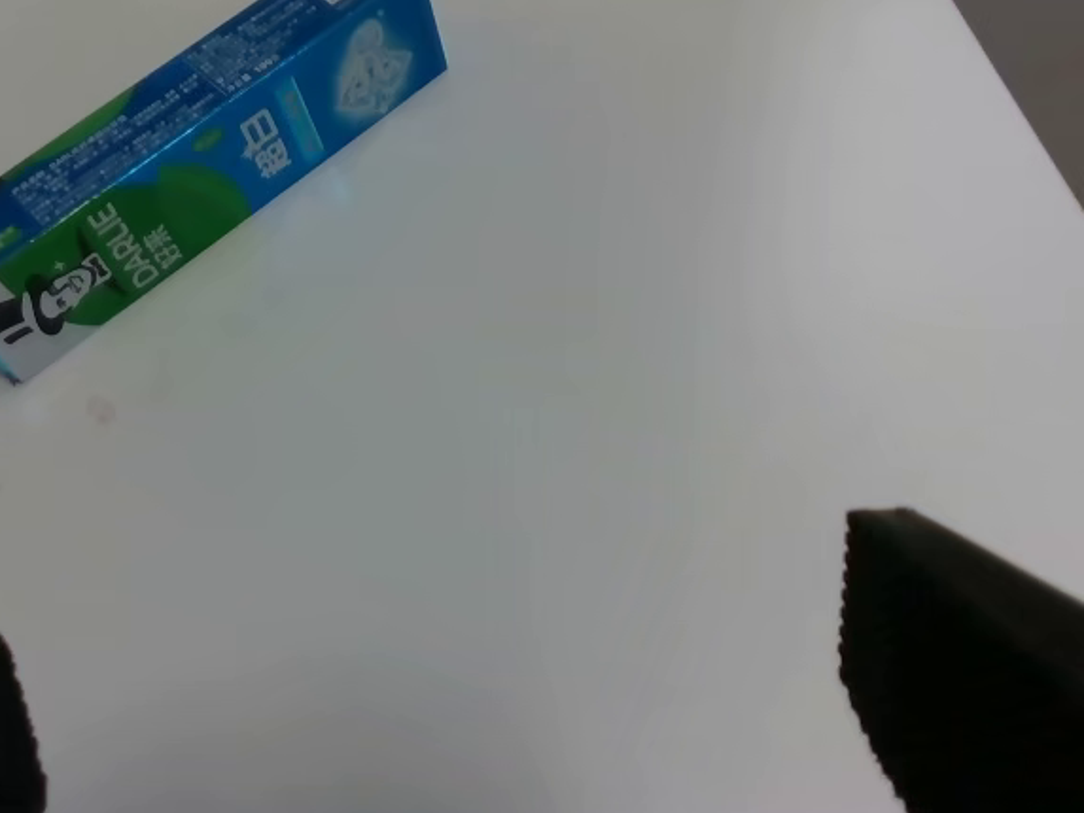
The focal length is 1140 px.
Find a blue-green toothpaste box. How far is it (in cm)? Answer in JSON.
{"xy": [176, 161], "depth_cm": 46.9}
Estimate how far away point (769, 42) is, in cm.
55.3
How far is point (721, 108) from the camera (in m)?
0.529
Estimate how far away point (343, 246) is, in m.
0.501
